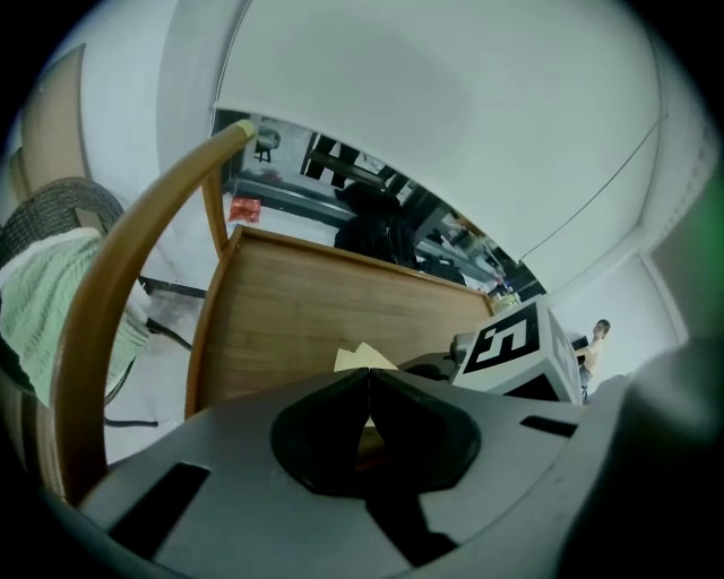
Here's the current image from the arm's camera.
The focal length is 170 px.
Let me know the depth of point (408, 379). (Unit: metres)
0.084

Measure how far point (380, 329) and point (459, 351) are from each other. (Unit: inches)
5.4

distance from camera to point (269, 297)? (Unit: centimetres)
19.3

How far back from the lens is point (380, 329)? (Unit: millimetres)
252

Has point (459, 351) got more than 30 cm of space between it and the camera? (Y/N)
N

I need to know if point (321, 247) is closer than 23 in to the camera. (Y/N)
Y

